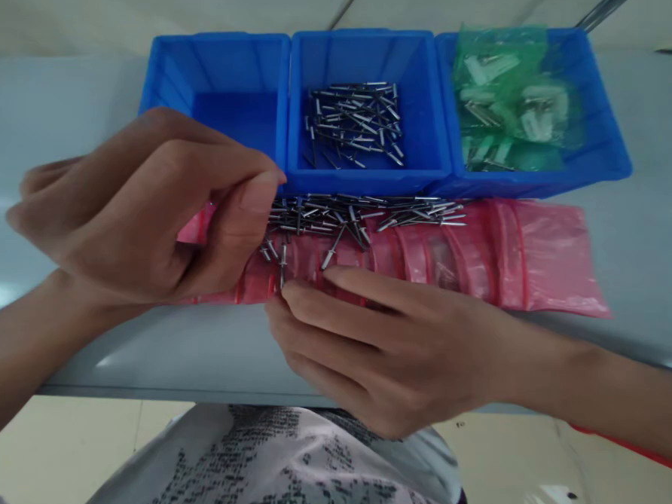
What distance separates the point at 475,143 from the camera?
0.171m

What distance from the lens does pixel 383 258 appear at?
6.73 inches

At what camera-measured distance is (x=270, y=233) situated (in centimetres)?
16.7

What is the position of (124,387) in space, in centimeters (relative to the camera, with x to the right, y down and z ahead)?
(-15.0, 12.8, 15.4)

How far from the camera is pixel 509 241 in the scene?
0.586 feet

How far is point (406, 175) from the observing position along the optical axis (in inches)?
5.69

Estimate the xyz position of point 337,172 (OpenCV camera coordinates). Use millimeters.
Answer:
(0, -63, 140)

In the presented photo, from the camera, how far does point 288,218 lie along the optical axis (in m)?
0.170

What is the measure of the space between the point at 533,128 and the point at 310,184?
0.141 m

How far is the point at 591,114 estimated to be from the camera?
16.7 centimetres

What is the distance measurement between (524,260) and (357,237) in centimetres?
11.0

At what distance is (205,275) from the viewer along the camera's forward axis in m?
0.086

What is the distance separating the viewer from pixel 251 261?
154 mm

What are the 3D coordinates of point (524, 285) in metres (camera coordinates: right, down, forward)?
(0.118, 0.028, 0.176)
